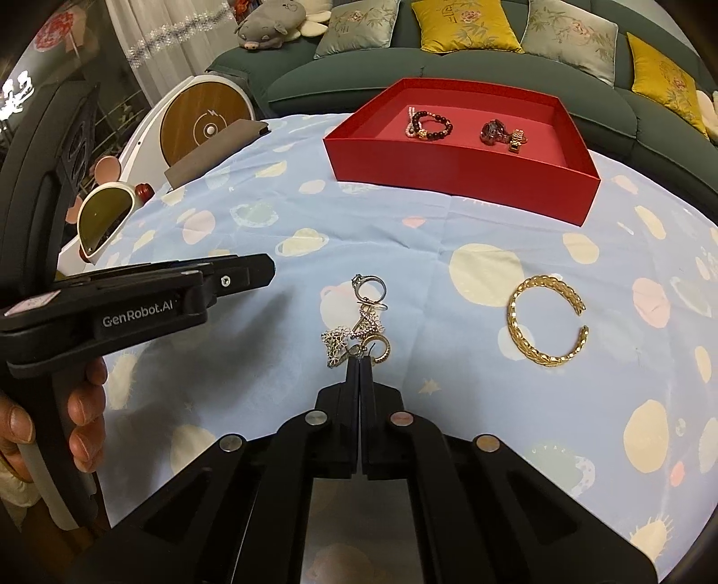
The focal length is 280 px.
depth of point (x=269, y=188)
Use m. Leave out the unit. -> 0.293
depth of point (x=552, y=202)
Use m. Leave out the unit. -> 0.171
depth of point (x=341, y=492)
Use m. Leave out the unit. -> 0.115
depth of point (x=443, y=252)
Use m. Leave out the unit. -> 0.187
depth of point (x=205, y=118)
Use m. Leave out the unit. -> 0.826
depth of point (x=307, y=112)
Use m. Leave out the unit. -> 0.961
